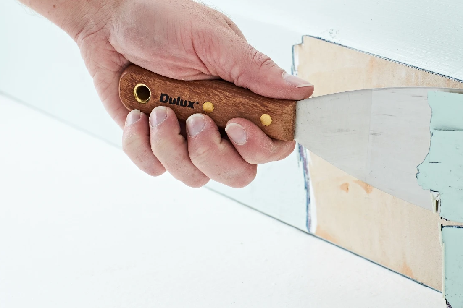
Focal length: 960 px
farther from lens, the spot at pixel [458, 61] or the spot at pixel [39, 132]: the spot at pixel [39, 132]
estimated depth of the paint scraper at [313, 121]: 53.9 cm
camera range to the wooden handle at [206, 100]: 54.4 cm
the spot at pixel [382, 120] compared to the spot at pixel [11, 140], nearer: the spot at pixel [382, 120]
